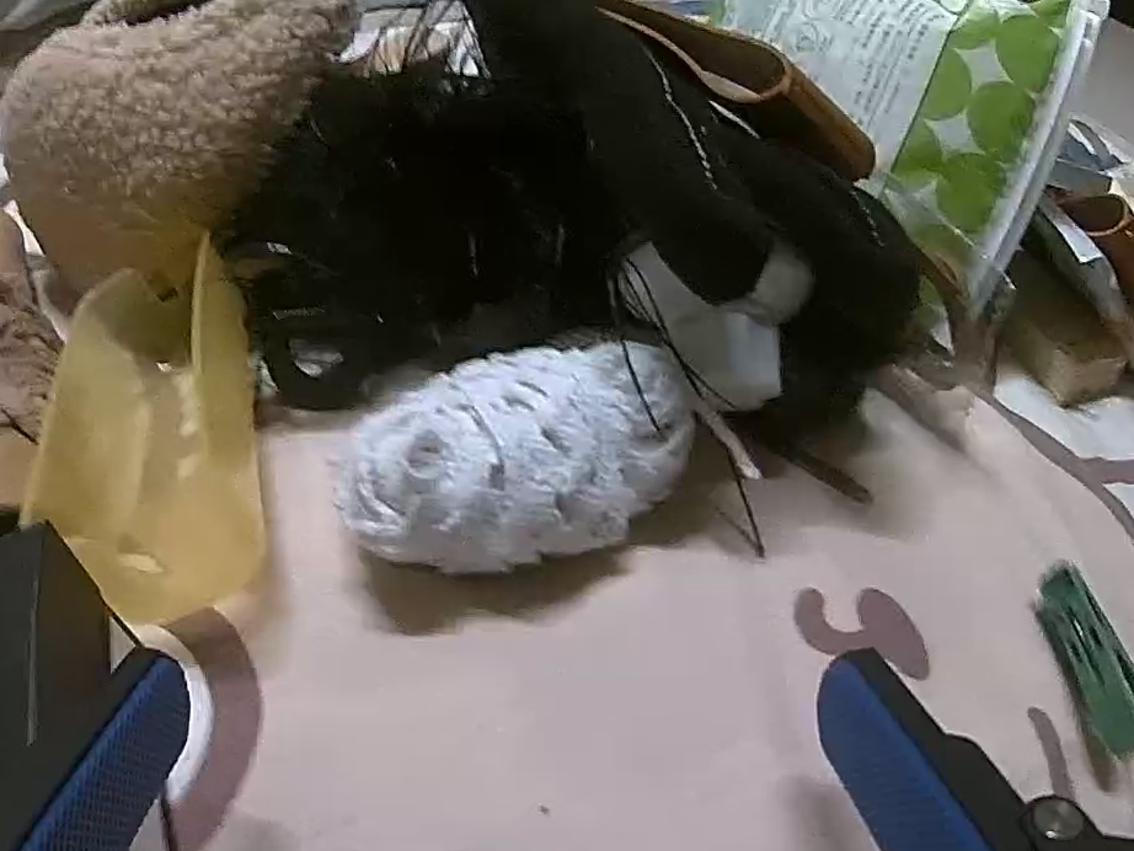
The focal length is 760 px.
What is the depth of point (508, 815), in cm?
12.7
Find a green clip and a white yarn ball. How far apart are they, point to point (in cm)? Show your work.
Green clip: at (1116, 706), depth ~ 12.0 cm
White yarn ball: at (520, 456), depth ~ 14.7 cm
Gap in the image plane ~ 14.6 cm
Depth gap = 14.7 - 12.0 = 2.7 cm
Straight-line distance = sqrt(gap in the image plane**2 + depth gap**2) = sqrt(14.6**2 + 2.7**2) = 14.8 cm
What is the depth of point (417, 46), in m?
0.26
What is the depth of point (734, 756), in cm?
13.2
